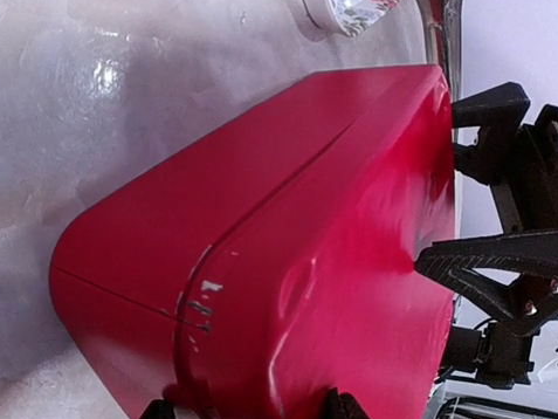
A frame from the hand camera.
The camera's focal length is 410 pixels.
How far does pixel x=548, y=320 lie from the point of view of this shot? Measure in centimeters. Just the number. 16.4
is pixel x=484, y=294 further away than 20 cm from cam no
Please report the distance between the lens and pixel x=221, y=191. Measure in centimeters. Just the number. 10.1
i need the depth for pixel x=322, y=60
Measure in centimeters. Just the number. 20.9
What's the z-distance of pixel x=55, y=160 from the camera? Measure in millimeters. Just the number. 98
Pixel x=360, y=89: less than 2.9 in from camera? no
